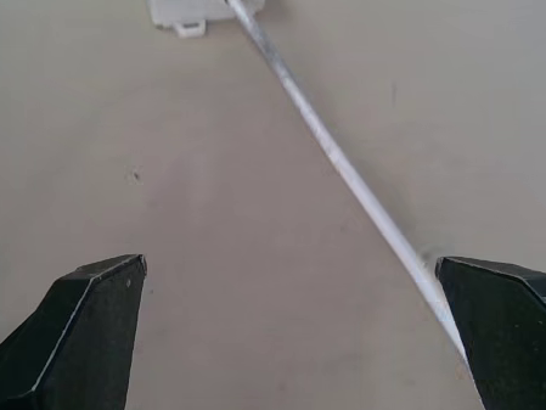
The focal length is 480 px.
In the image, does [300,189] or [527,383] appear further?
[300,189]

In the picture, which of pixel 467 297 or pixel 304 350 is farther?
pixel 304 350

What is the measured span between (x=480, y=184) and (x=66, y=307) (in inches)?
7.99

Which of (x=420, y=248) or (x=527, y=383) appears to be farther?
(x=420, y=248)

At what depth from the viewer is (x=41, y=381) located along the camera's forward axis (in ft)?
0.190

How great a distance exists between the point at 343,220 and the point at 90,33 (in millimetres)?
154

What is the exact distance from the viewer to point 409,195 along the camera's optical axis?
21.7cm

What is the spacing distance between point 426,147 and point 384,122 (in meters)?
0.023

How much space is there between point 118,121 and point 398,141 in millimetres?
129

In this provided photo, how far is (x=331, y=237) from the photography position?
20.0 cm

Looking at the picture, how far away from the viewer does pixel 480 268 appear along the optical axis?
8.7cm

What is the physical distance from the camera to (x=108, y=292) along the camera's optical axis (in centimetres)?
7.9

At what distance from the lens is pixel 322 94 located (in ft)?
0.781

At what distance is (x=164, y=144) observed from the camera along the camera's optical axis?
0.211 meters

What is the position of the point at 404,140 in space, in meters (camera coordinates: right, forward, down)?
(0.062, 0.232, -0.030)

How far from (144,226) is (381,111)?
0.127 metres

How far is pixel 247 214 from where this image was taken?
200mm

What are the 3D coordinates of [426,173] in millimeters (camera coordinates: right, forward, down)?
(70, 224, -14)

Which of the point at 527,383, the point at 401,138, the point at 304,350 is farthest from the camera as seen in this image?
the point at 401,138

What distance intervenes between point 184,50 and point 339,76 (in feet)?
0.259

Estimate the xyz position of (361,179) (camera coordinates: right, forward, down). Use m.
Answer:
(0.039, 0.216, -0.011)

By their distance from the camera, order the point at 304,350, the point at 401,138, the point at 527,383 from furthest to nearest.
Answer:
the point at 401,138 > the point at 304,350 > the point at 527,383

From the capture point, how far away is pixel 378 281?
194mm
